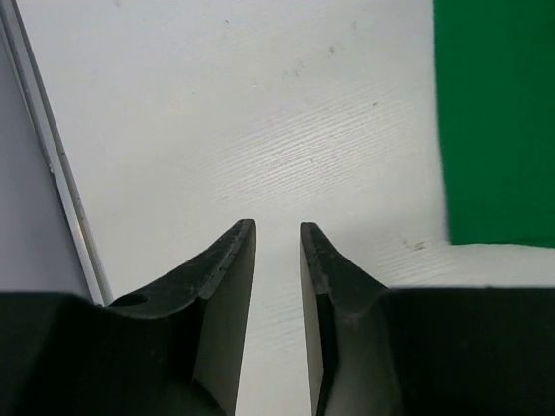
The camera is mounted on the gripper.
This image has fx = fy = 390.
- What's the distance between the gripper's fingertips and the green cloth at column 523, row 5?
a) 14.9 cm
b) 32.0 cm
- b
